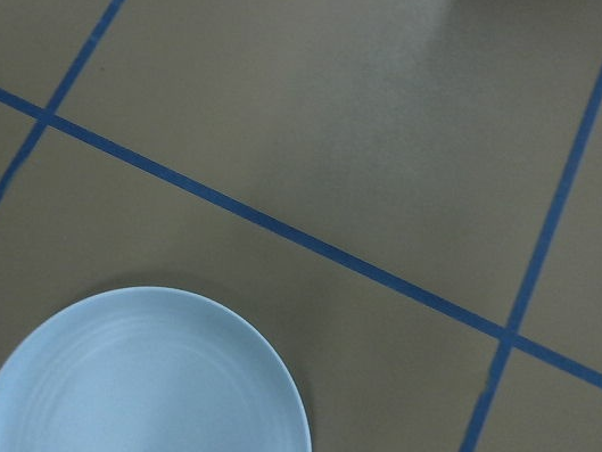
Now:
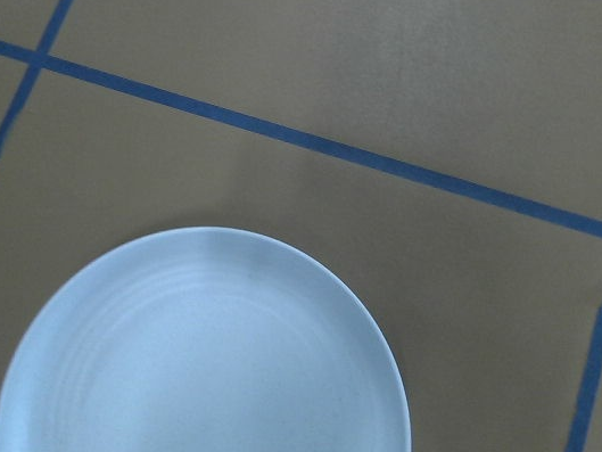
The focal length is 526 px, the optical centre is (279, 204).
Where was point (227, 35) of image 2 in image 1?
[209, 120]
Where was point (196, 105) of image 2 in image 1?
[175, 177]
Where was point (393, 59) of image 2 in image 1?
[345, 161]
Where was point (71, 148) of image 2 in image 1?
[64, 200]
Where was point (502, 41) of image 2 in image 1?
[437, 159]
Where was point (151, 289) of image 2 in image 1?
[117, 332]
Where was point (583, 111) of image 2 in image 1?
[493, 227]
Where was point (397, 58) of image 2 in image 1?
[349, 161]
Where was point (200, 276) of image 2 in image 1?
[159, 326]
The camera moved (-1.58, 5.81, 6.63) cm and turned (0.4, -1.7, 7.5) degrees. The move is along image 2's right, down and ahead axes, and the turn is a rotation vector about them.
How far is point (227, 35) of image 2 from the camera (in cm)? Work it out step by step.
In image 1: (209, 120)
Lens distortion: small
With the camera's turn undone = (209, 120) rotated by (-0.4, 1.7, -7.5) degrees = (215, 133)
Parallax in y = 133 - 35 = 98 px
Pixels from centre = 133 - 204 = -71 px
Depth = (focal length × move down - pixels from centre × move ahead) / parallax = (526 × 5.81 - (-71) × 6.63) / 98 = (3056.06 - (-470.73)) / 98 = 3526.79 / 98 = 36.0 cm
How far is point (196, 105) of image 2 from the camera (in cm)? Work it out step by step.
In image 1: (175, 177)
Lens distortion: small
With the camera's turn undone = (175, 177) rotated by (-0.4, 1.7, -7.5) degrees = (189, 194)
Parallax in y = 194 - 105 = 89 px
Pixels from centre = 194 - 204 = -10 px
Depth = (focal length × move down - pixels from centre × move ahead) / parallax = (526 × 5.81 - (-10) × 6.63) / 89 = (3056.06 - (-66.3)) / 89 = 3122.36 / 89 = 35.1 cm
